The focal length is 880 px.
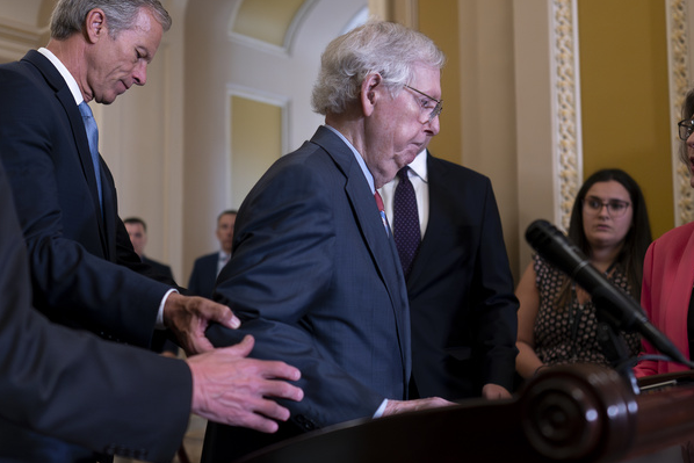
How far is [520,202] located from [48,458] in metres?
2.63

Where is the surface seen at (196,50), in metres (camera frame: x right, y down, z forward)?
(-1.49, -1.79, 8.71)

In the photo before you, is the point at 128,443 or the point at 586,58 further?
the point at 586,58

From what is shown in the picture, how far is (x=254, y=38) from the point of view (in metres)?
9.38

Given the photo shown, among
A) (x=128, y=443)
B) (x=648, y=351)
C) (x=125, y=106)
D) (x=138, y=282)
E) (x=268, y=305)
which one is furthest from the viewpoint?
(x=125, y=106)

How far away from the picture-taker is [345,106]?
1.90 m

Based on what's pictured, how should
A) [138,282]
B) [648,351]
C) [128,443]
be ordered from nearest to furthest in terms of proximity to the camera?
[128,443] → [138,282] → [648,351]

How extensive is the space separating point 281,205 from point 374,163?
1.35 ft

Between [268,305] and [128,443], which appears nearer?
[128,443]

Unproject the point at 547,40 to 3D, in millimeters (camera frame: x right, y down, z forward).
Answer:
(867, -829, 3814)

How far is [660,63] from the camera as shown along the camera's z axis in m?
3.57

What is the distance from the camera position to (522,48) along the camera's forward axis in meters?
3.90

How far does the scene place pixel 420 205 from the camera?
10.1 feet

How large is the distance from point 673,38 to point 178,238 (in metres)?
5.78

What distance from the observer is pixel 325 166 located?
65.6 inches

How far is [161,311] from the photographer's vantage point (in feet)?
5.57

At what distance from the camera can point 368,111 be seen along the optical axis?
186cm

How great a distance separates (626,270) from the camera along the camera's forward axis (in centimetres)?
345

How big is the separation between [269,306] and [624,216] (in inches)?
93.7

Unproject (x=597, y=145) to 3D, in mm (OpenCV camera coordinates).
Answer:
(1073, -368, 3768)

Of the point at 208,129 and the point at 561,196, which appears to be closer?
the point at 561,196

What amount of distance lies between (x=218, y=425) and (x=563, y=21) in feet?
9.19

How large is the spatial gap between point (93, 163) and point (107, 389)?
0.96 metres
